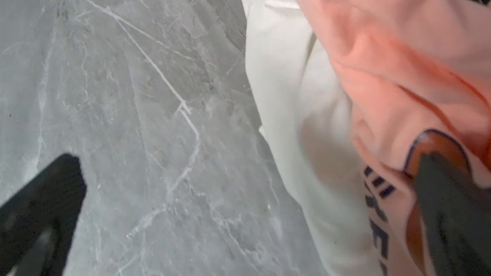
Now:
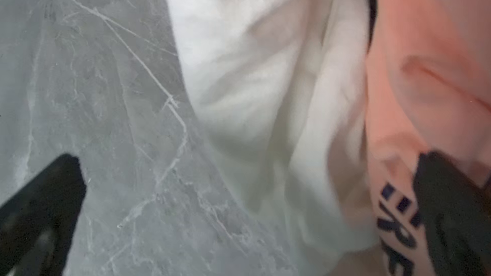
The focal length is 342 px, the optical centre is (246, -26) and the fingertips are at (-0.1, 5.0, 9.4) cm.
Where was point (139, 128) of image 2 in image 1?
[150, 133]
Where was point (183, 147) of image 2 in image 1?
[196, 156]
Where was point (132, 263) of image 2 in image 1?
out of view
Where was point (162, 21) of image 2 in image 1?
[175, 23]
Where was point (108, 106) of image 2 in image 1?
[120, 110]
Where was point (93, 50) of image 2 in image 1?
[105, 51]
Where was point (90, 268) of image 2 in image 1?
out of view
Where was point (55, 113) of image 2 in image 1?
[65, 115]
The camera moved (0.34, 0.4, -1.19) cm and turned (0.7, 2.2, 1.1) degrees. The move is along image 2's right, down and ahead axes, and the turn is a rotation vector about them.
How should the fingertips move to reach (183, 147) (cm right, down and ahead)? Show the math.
Match in image 1: (196, 156)
Lens distortion: small
With the camera's turn undone = (196, 156) rotated by (-0.7, -2.2, -1.1) degrees = (186, 164)
Disparity in y = 164 − 147 = 17 px
Pixels from centre = 164 − (-26) = 190 px
Depth = (focal length × move down − pixels from centre × move ahead) ÷ disparity = (342 × 0.4 − 190 × (-1.19)) ÷ 17 = (136.8 − (-226.1)) ÷ 17 = 362.9 ÷ 17 = 21.3 cm
Right of the camera ≈ -4.0 cm
Down from the camera ≈ 10.2 cm
Offset = (right, down, depth) − fingertips = (-4.0, 10.2, 21.3) − (-0.1, 5.0, 9.4) = (-3.9, 5.2, 11.9) cm
If I closed now, would that point be between the fingertips? no
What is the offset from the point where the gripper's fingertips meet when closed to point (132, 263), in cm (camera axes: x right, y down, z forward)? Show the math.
Match in image 1: out of view, so can't triangulate
Depth by eye ≈ 19.5 cm
Right of the camera ≈ -6.6 cm
Down from the camera ≈ 15.5 cm
Offset = (right, down, depth) − fingertips = (-6.6, 15.5, 19.5) − (-0.1, 5.0, 9.4) = (-6.5, 10.5, 10.1) cm
If I closed now, would that point be between the fingertips? no
